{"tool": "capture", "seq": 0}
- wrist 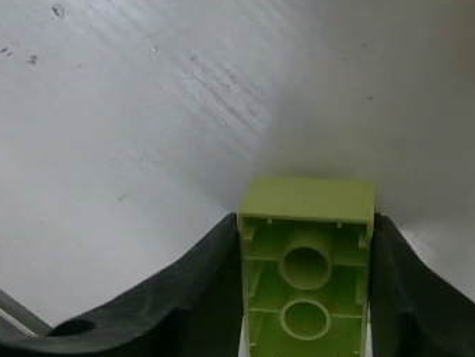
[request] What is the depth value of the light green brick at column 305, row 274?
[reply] 13.5 centimeters
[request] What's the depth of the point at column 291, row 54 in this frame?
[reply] 13.2 centimeters
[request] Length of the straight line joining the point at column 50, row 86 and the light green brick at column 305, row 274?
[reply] 8.3 centimeters
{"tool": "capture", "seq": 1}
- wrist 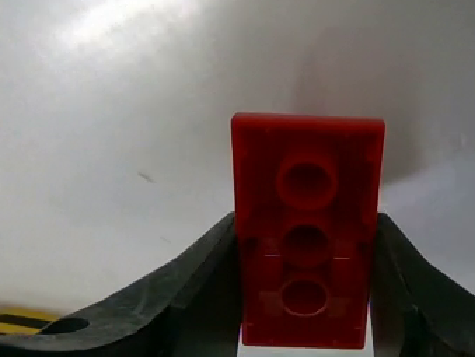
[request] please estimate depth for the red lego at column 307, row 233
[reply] 12.6 centimeters
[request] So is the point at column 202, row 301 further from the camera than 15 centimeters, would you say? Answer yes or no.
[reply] no
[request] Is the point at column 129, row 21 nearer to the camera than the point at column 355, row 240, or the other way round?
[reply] the point at column 355, row 240
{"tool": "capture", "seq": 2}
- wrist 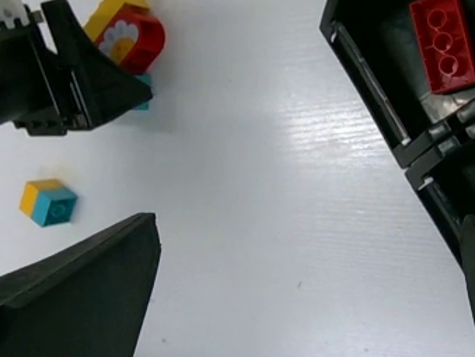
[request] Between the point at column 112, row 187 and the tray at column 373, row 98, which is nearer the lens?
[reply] the tray at column 373, row 98
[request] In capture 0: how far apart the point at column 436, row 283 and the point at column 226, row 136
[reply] 7.2 centimeters
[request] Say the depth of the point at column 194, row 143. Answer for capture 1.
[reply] 16.1 centimeters
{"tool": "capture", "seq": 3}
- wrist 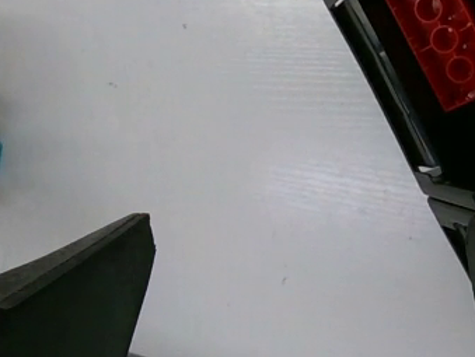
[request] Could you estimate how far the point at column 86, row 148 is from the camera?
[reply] 42.8 centimeters
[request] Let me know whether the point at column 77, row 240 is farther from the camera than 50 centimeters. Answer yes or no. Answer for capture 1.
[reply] no
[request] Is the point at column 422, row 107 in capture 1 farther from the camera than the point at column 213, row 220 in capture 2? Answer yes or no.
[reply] no
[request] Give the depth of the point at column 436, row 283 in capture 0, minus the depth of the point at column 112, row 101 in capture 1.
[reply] -6.7 centimeters
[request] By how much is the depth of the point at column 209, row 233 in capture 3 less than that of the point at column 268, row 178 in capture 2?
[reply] 6.0 centimeters
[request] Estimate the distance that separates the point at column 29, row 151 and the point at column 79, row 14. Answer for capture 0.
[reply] 4.4 centimeters
